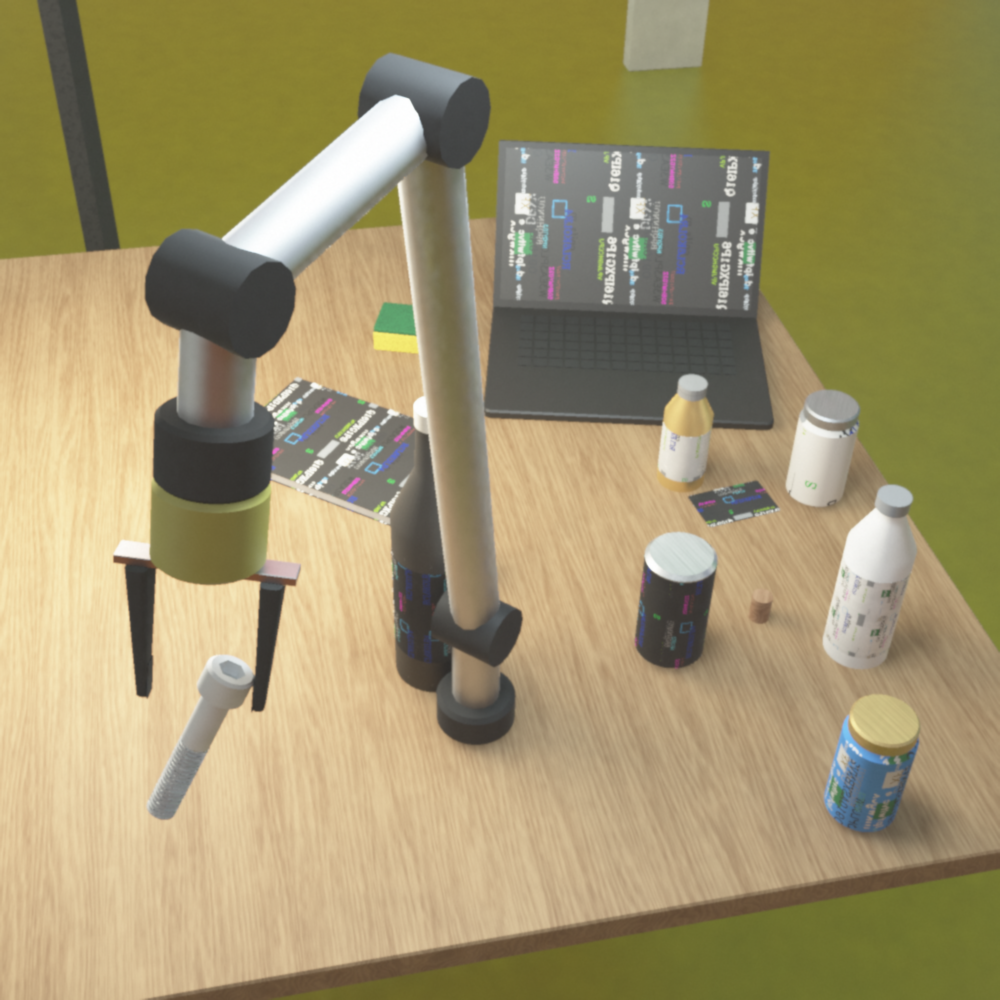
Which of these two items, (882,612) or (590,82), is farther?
(590,82)

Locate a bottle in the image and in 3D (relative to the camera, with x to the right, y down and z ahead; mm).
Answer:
(685, 437), at (196, -66, 1467)

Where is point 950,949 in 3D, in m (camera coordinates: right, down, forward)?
(0.668, 0.666, 2.060)

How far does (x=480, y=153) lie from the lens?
3999 millimetres

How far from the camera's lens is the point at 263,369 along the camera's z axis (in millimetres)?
1677

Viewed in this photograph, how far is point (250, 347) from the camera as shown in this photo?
2.412 feet

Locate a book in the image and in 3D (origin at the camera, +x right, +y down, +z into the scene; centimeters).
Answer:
(341,448), at (-17.6, -5.7, 154.3)

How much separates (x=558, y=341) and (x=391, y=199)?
218.7 centimetres

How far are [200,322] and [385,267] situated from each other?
3.808 feet

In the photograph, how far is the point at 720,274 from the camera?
175.5 centimetres

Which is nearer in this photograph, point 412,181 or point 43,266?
point 412,181

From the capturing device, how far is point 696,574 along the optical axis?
1.24 m

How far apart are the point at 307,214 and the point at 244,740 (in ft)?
2.04

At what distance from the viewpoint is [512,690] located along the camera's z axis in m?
1.25

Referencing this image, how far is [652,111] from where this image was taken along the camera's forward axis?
13.900 feet

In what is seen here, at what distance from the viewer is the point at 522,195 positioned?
1.74 metres

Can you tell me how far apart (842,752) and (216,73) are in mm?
3782

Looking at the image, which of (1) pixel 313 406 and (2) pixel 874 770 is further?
(1) pixel 313 406

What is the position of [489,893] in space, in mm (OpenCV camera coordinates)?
(-9, 318, 1124)
